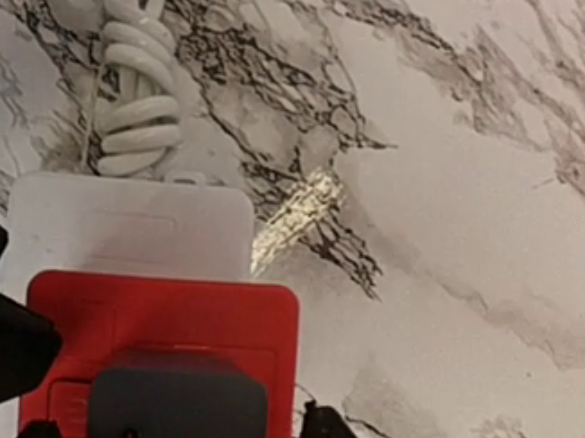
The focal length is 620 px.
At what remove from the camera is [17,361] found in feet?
0.324

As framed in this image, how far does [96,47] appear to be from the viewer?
0.220 meters

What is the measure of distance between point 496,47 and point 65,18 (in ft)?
0.603

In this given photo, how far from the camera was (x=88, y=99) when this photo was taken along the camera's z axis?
0.714ft

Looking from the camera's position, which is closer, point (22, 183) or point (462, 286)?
point (22, 183)

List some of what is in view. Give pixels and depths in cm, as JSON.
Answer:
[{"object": "red cube socket", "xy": [164, 309], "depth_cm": 12.8}]

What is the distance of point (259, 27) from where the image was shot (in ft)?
0.774

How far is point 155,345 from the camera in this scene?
127mm

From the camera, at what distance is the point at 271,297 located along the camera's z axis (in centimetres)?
13.3

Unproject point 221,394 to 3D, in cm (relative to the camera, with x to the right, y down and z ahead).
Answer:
(-1.0, 2.8, 9.6)

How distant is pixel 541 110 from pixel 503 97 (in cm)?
2.0

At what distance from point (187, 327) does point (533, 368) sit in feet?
0.572

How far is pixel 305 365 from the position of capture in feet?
0.736

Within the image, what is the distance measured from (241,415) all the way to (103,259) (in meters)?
0.104

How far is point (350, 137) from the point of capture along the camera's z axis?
238 millimetres

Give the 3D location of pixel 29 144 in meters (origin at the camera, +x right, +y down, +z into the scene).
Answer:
(-0.096, -0.026, 0.211)

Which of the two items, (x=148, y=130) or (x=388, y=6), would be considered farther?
(x=388, y=6)
